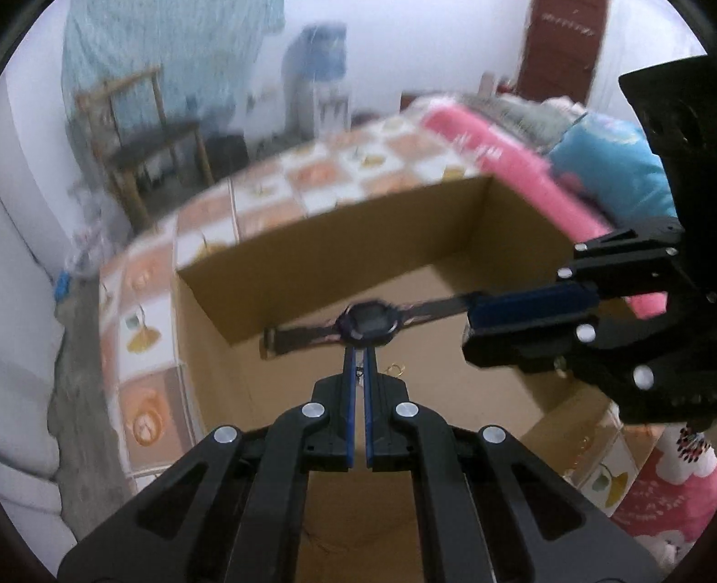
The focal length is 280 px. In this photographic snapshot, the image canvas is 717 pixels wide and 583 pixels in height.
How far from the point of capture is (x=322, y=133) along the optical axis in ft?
5.01

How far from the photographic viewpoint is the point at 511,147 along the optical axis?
460mm

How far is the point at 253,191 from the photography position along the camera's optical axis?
411mm

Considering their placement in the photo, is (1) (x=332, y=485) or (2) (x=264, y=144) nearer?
(1) (x=332, y=485)

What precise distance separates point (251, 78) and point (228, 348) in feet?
5.58

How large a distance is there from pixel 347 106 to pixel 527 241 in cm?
165.4

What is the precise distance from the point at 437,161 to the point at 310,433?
47.2 cm

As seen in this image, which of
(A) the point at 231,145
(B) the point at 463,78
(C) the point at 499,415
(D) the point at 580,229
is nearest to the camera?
(C) the point at 499,415

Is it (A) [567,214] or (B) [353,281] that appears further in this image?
(A) [567,214]

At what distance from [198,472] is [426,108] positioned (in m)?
0.74

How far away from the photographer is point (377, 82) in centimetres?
151.5

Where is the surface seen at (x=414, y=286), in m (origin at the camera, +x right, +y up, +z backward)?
(0.060, 0.005, -0.296)

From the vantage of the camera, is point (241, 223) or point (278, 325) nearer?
point (278, 325)

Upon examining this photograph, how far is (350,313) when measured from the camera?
0.26m

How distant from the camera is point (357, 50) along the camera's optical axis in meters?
1.27

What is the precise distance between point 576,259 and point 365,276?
0.633ft

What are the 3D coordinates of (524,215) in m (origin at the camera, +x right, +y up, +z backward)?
(0.161, 0.074, -0.231)

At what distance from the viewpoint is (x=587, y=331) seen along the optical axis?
0.229ft

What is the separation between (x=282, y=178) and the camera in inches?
16.93

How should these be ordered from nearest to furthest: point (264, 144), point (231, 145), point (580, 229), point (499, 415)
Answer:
point (499, 415) → point (580, 229) → point (231, 145) → point (264, 144)

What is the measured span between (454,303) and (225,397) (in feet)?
0.76

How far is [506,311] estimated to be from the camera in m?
0.11

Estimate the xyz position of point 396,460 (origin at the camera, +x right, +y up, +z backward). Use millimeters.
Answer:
(10, -47, -67)
